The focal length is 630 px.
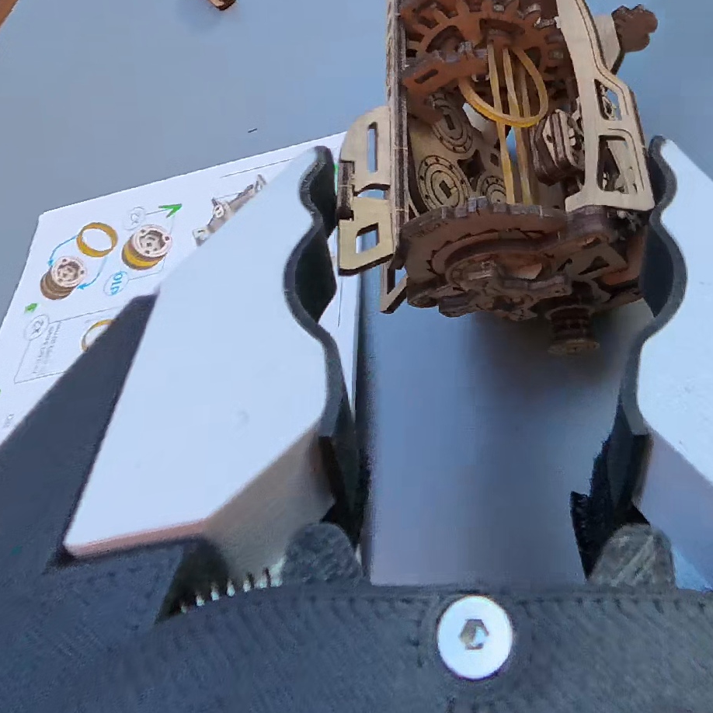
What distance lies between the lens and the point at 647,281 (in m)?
0.099

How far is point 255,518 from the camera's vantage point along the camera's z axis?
75mm

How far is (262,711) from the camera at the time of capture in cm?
5.7

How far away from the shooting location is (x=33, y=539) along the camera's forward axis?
0.248ft

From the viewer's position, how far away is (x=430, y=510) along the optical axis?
0.582ft

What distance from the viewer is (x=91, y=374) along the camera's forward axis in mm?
90

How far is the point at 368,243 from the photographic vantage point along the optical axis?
21.4 cm

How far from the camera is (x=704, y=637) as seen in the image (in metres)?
0.052
